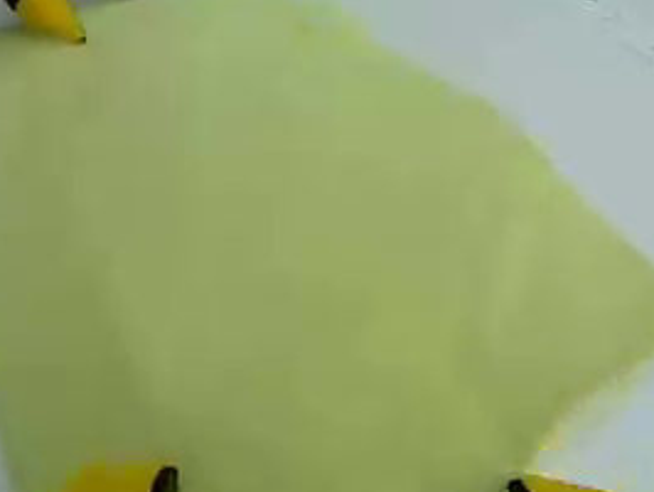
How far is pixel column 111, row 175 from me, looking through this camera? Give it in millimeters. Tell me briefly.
Seen from the camera, pixel column 111, row 175 lies at a depth of 200 millimeters.
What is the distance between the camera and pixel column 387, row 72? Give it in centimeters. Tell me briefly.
Relative to the camera, pixel column 387, row 72 sits at a depth of 24.1 centimeters.
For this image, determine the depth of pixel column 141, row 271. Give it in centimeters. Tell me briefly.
Pixel column 141, row 271 lies at roughly 16.9 centimeters from the camera.
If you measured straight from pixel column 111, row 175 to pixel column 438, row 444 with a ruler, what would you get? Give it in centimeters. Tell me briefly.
From pixel column 111, row 175 to pixel column 438, row 444 it is 16.0 centimeters.
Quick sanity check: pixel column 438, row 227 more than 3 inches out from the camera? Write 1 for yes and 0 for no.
1
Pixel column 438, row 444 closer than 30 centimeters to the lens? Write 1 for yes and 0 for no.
1
